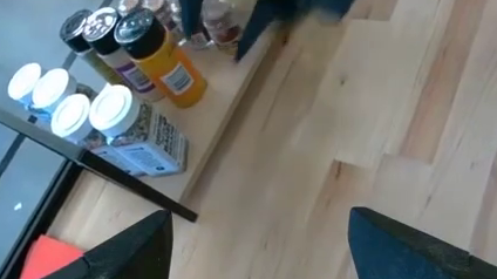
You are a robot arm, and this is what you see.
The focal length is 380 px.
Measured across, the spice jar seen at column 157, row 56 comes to 42 mm.
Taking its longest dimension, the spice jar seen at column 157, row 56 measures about 115 mm.
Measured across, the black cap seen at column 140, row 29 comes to 40 mm.
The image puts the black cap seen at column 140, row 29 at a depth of 350 mm.
